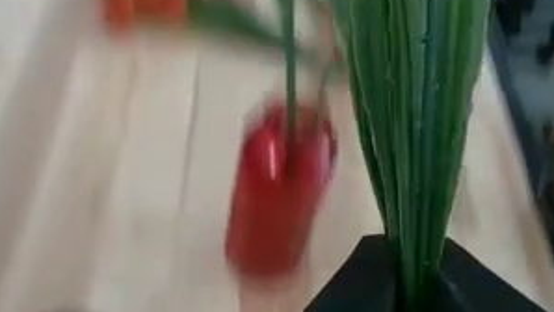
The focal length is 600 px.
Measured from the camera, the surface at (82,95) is 18.6 inches away.
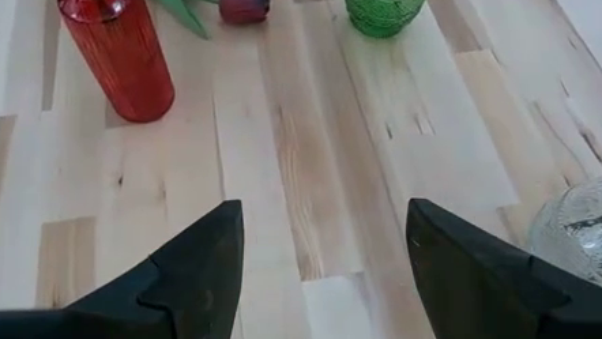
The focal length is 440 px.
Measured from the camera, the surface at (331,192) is 13.1 inches away.
